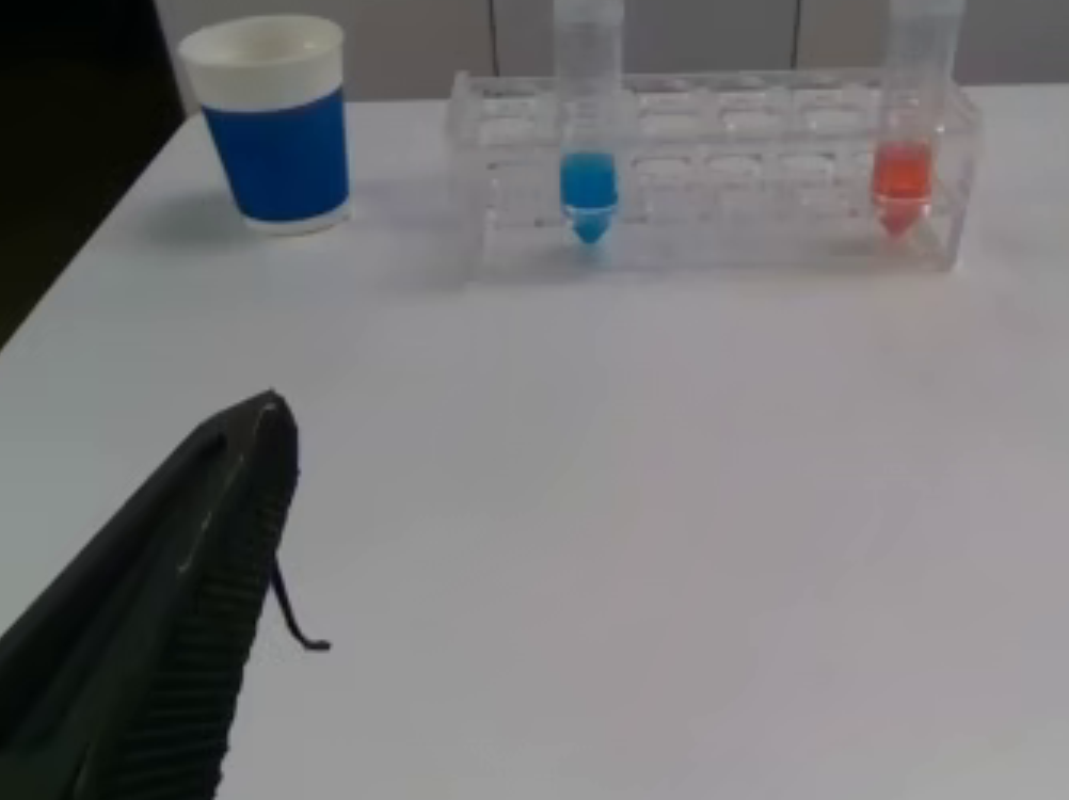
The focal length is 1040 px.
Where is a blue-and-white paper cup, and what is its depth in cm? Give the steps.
Pixel: (260, 59)
Opposite edges: (259, 17), (270, 231)
Apparent size = √((270 − 259)² + (231 − 17)²) = 214 px
Physical size ≈ 10.8 cm
Distance = focal length × physical size ÷ apparent size = 1040 × 10.8 ÷ 214 = 52.5 cm
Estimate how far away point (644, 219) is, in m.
0.487
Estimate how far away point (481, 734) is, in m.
0.295
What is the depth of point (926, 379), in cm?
42.4
